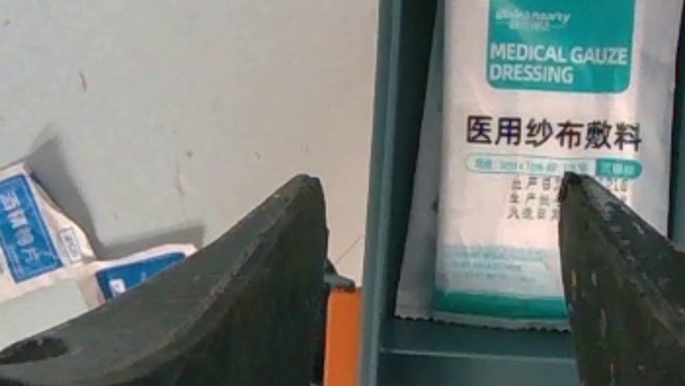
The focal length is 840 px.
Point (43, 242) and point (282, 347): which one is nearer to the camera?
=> Point (282, 347)
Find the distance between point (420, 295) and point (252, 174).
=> Roughly 12.9 cm
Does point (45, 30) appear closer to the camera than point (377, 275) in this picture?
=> No
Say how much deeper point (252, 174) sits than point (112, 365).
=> Roughly 26.3 cm
